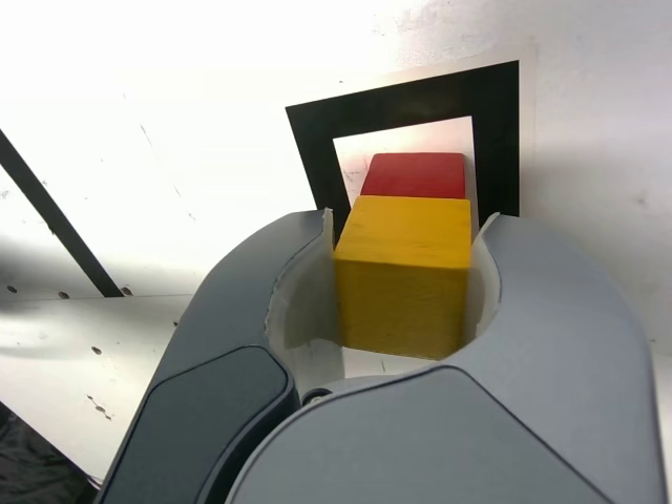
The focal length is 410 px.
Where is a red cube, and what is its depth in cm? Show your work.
Location: (417, 174)
Endpoints: (366, 175), (465, 175)
Size in the image = 465 − 366 = 99 px
Physical size ≈ 4.0 cm
Depth = focal length × physical size ÷ size in the image = 410 × 4.0 ÷ 99 = 16.6 cm
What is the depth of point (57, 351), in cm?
37.8
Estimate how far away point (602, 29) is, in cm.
14.2
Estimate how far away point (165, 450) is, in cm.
6.1
